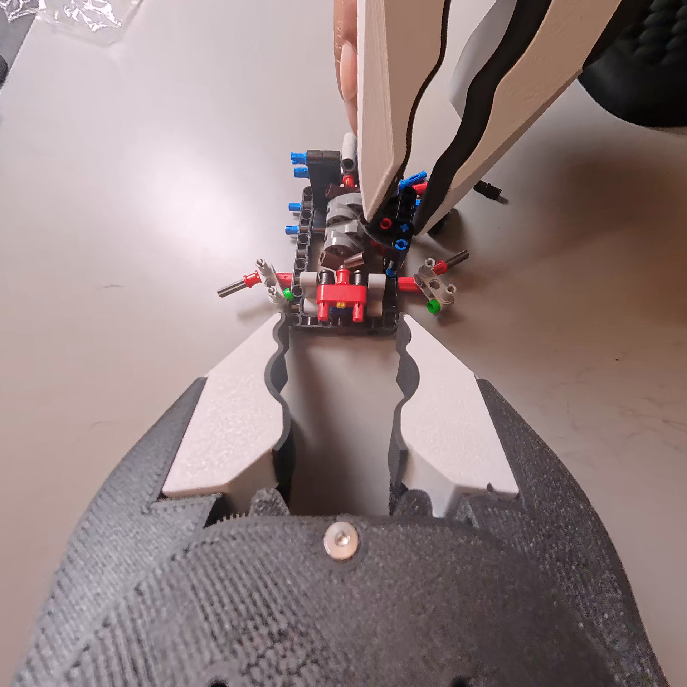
Not the pixel distance, the real one: how far is the point at column 444, row 108 from the lego chassis seen at column 344, row 293?
=> 0.162 metres
quick q: the lego chassis seen at column 344, row 293 under 0.053 metres from the cam?
=> No
Find the real distance, not the image one, between the point at column 2, row 372 and the point at column 84, row 457.
=> 0.070 metres
Who is nearer to the camera, the point at column 444, row 108 or the point at column 107, row 445?
=> The point at column 107, row 445
What's the depth of the point at column 184, row 41 in this frame?
=> 0.217 metres
